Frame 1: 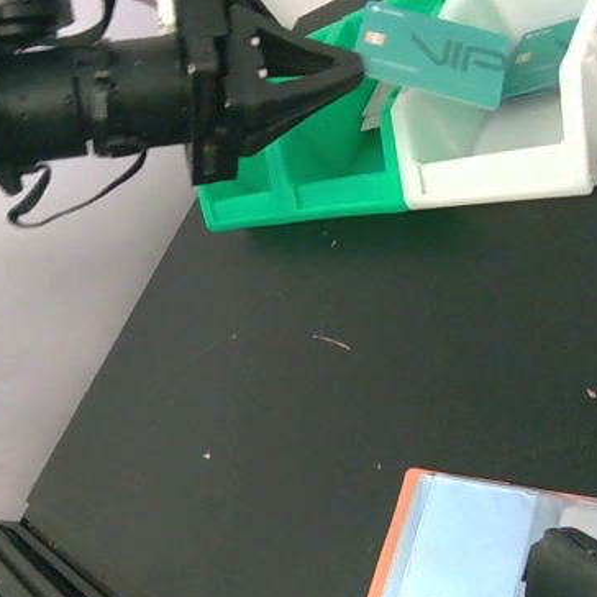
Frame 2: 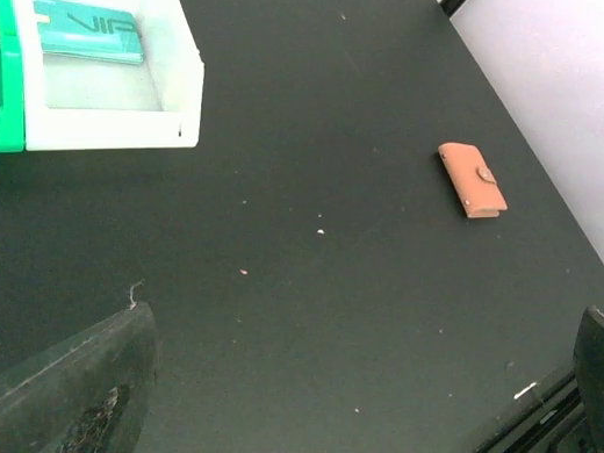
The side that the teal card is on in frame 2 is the left.
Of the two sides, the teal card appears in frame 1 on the right.
